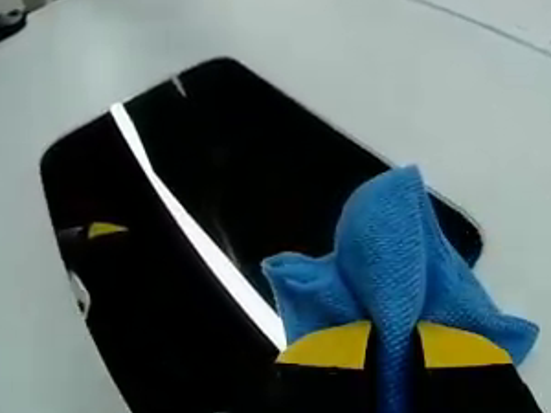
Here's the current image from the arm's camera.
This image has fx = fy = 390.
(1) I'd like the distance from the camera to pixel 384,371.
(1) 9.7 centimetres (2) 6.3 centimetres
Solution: (1) 9.7 centimetres
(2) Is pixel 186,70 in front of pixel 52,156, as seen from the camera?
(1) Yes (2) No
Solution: (2) No
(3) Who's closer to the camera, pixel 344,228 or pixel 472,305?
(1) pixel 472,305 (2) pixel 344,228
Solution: (1) pixel 472,305
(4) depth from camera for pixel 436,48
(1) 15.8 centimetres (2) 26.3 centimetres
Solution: (2) 26.3 centimetres
